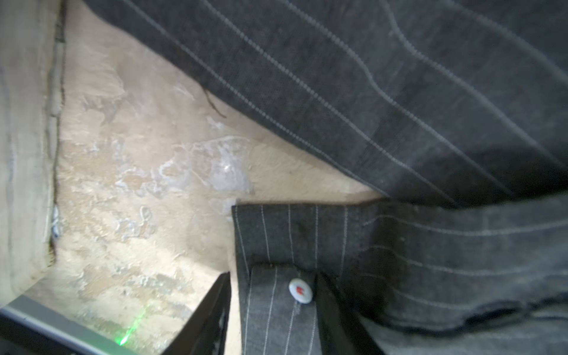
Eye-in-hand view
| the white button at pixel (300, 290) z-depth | 9 centimeters |
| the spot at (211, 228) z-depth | 9 centimeters |
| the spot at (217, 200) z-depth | 8 centimeters |
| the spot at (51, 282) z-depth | 12 centimeters |
